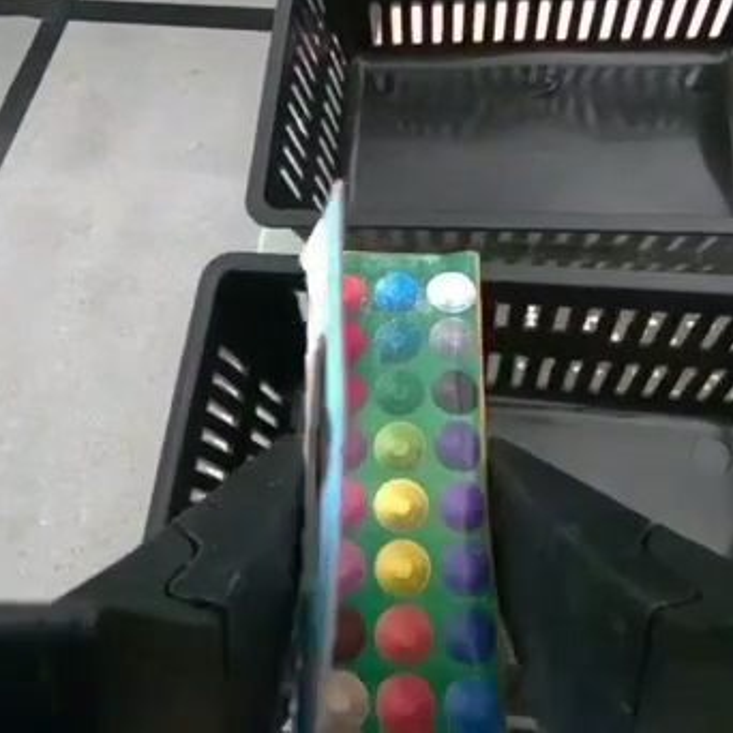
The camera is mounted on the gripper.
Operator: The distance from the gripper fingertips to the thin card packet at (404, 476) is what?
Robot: 0.7 in
